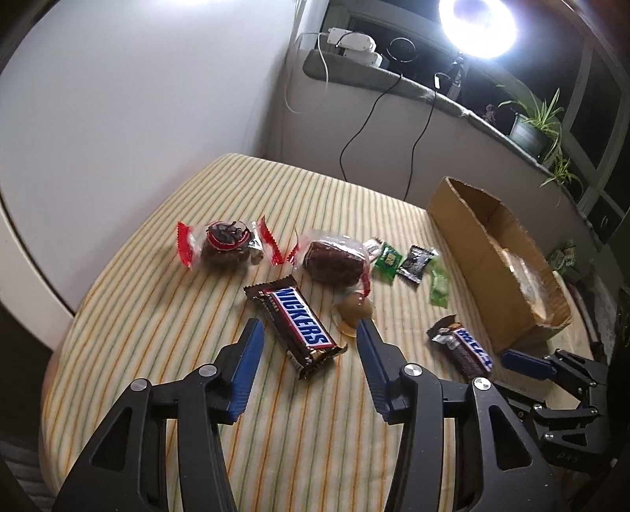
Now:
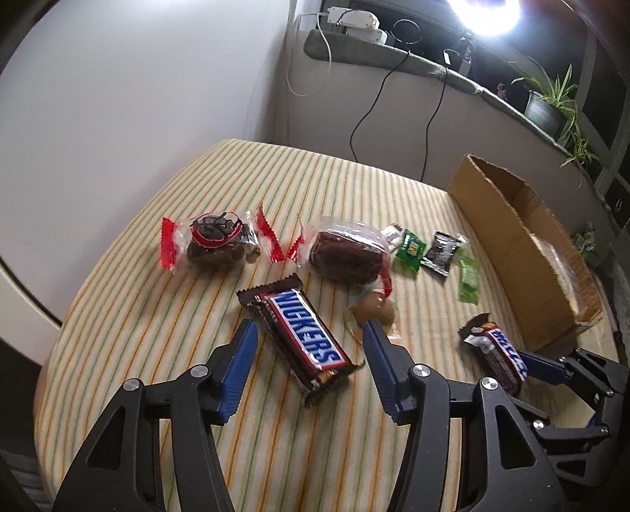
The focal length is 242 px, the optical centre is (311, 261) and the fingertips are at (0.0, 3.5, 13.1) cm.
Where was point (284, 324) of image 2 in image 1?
[283, 313]
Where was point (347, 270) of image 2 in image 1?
[335, 274]
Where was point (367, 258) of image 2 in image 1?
[351, 265]
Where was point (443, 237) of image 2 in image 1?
[418, 250]
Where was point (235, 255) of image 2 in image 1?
[242, 257]
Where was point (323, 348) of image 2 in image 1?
[315, 332]
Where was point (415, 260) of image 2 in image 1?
[392, 269]
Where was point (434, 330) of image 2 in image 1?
[406, 327]
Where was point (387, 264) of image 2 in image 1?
[367, 270]
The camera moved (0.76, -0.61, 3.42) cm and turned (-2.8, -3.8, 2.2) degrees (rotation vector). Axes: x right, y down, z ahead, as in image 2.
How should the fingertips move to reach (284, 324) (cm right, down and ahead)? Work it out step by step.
Same point in image 1: (283, 313)
Lens distortion: small
Corrected for the turn = (283, 313) rotated by (2.8, 3.8, -2.2) degrees = (301, 301)
Shift in y = 301 − 324 = -23 px
Pixels from centre = 301 − 261 = 40 px
Depth = (focal length × move down − pixels from centre × move ahead) / shift = (242 × (-0.61) − 40 × 3.42) / (-23) = (-147.62 − 136.8) / (-23) = -284.42 / (-23) = 12.4 cm
Right of the camera ≈ -1.4 cm
Down from the camera ≈ 3.4 cm
Offset = (right, down, depth) − fingertips = (-1.4, 3.4, 12.4) − (0.0, 3.5, 13.1) = (-1.4, -0.1, -0.7) cm
Between the fingers? yes
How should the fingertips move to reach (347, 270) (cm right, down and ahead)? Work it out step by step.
Same point in image 1: (335, 274)
Lens distortion: small
Corrected for the turn = (335, 274) rotated by (2.8, 3.8, -2.2) degrees = (352, 261)
Shift in y = 261 − 270 = -9 px, too small to triangulate
Depth ≈ 15.5 cm
Right of the camera = (x − centre x) × depth / focal length = (347 − 311) × 15.5 / 242 = 2.3 cm
Down from the camera = (y − centre y) × depth / focal length = (270 − 261) × 15.5 / 242 = 0.6 cm
Offset = (right, down, depth) − fingertips = (2.3, 0.6, 15.5) − (0.0, 3.5, 13.1) = (2.3, -2.9, 2.4) cm
Between the fingers? no
